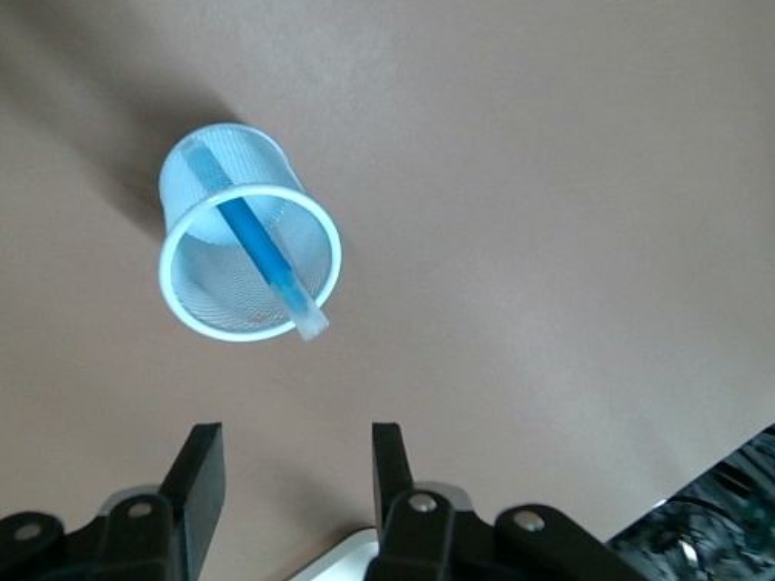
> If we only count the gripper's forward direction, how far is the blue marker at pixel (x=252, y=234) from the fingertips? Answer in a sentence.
In the gripper's forward direction, the gap from the tips to the blue marker at pixel (x=252, y=234) measures 5.9 in.
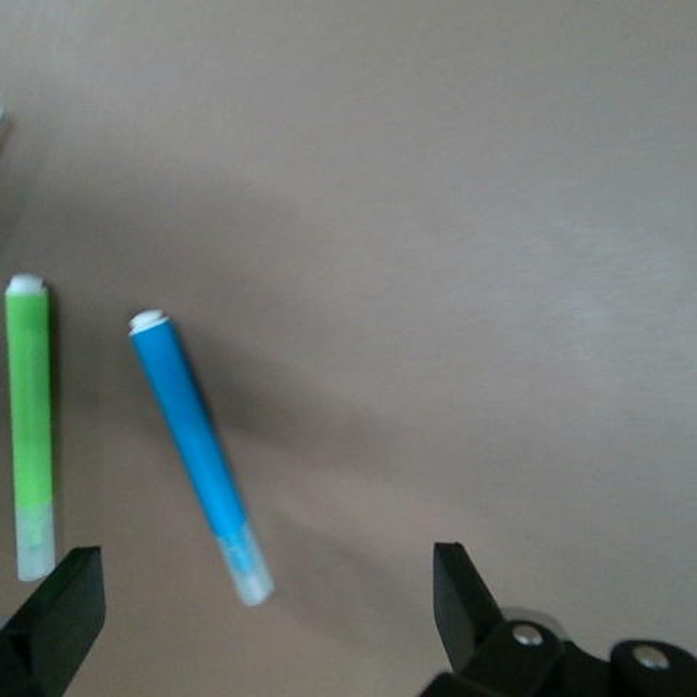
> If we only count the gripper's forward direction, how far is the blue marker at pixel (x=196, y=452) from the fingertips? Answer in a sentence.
In the gripper's forward direction, the gap from the tips to the blue marker at pixel (x=196, y=452) measures 2.6 in.
